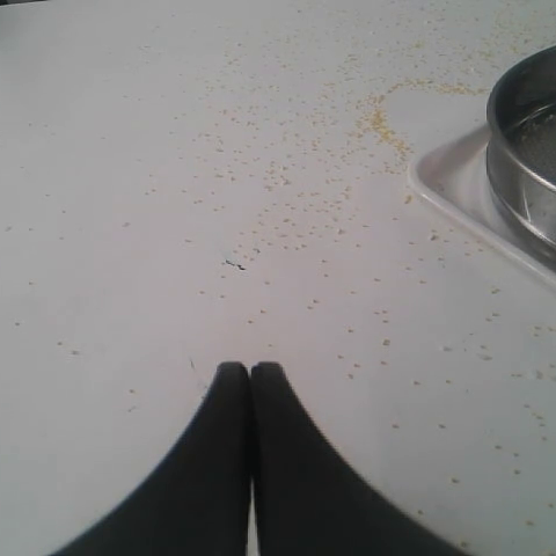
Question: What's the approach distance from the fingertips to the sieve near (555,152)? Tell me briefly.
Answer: About 9.7in, forward only.

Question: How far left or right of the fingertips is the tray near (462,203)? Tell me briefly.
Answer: Approximately 5.1in right.

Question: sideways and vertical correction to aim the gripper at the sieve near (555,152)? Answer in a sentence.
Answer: Correction is 7.4in right and 0.2in up.

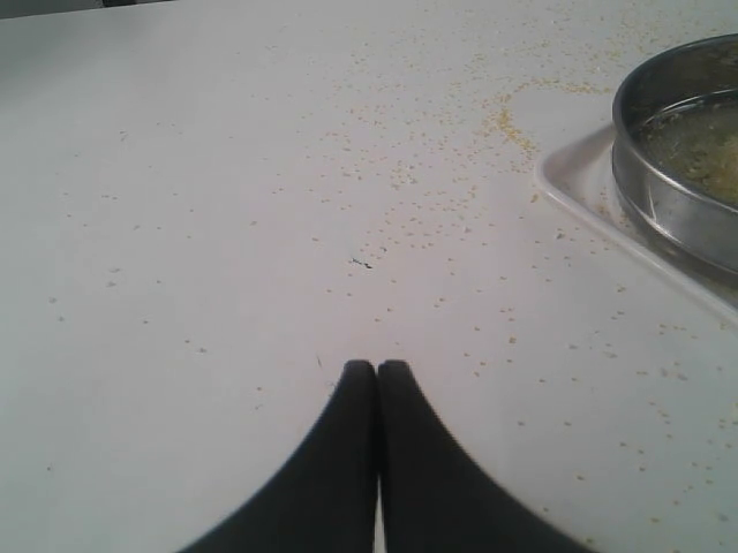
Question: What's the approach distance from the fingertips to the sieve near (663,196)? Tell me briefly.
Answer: About 6.5in, forward only.

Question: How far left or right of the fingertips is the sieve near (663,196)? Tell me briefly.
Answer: Approximately 5.5in right.

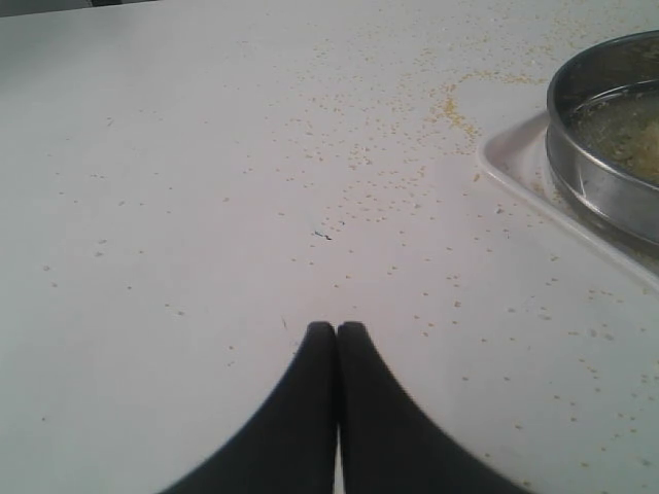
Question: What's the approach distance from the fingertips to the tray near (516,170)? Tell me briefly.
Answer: About 9.3in, forward only.

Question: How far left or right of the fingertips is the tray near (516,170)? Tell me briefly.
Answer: Approximately 5.0in right.

